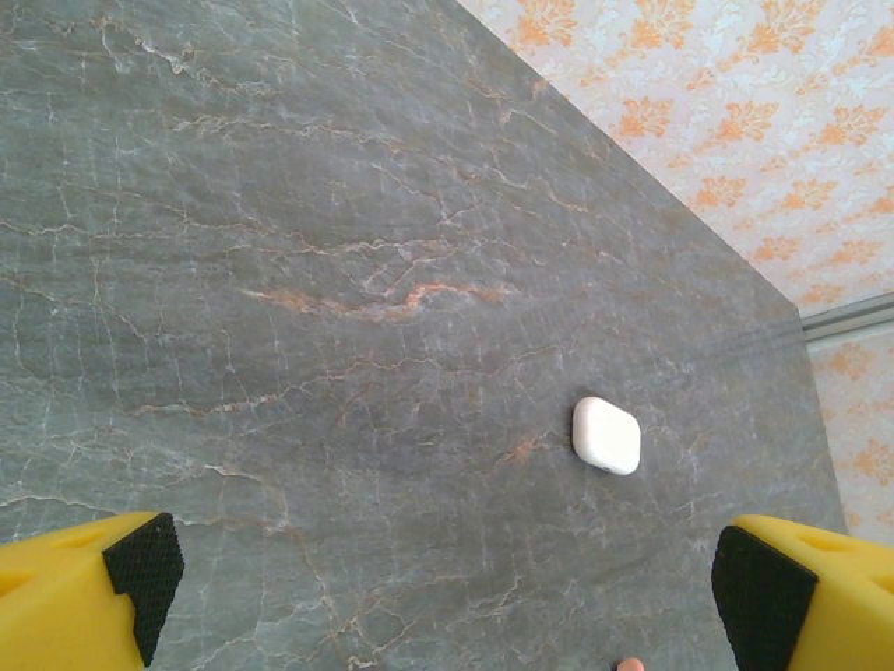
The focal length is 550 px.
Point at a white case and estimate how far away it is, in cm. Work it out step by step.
Pixel: (608, 435)
Opposite edges: (606, 401), (606, 470)
Span in pixels = 470 − 401 = 69 px
Actual span ≈ 4.5 cm
Depth = focal length × actual span / span in pixels = 550 × 4.5 / 69 = 35.9 cm
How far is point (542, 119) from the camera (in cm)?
46.7
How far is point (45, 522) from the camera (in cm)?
17.9
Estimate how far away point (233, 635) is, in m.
0.205
